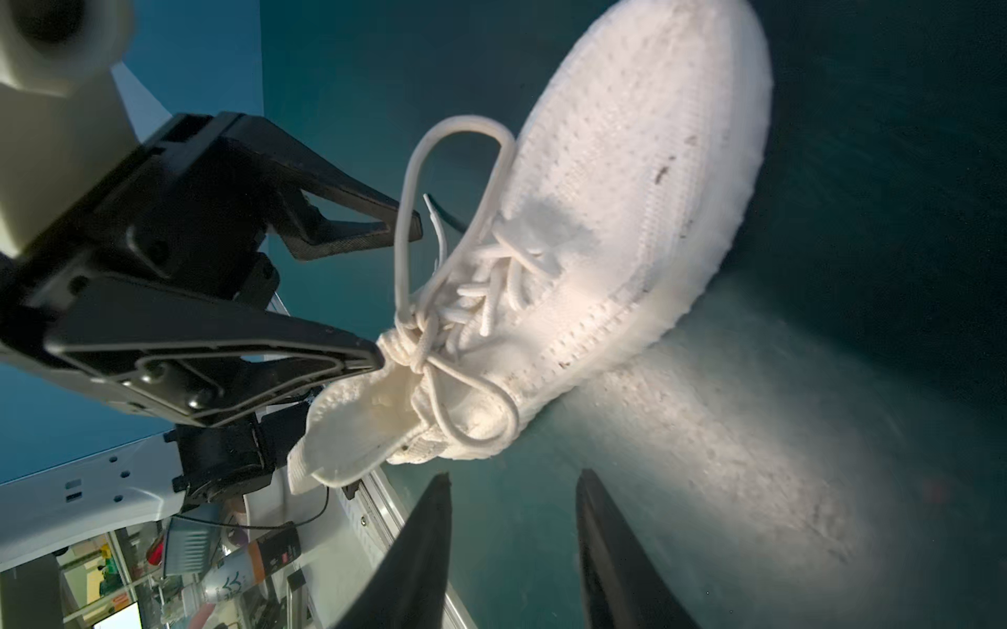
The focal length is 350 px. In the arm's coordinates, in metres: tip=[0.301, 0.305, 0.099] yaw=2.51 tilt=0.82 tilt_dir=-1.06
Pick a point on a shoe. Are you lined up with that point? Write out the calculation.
Shoe: pixel (592, 247)
Spot straight below the gripper: (503, 490)
Gap right in the picture ≈ -0.006 m, after correcting for the viewing angle (in raw pixels, the point is right of the landing spot)
Gap up in the picture ≈ 0.059 m
Picture right, in the arm's axes = (cos(yaw), sin(yaw)) = (cos(2.51), sin(2.51)) = (-0.807, 0.590)
Picture up, in the arm's axes = (-sin(yaw), cos(yaw)) = (-0.590, -0.807)
Move = gap right × picture right + gap up × picture up = -0.006 × (-0.807, 0.590) + 0.059 × (-0.590, -0.807) = (-0.030, -0.051) m
Target = tip + move = (0.301, 0.305) + (-0.030, -0.051) = (0.271, 0.254) m
Distance to move = √((-0.030)² + (-0.051)²) = 0.059 m
Lined up (within 0.02 m)? 0.059 ≥ 0.02, so no
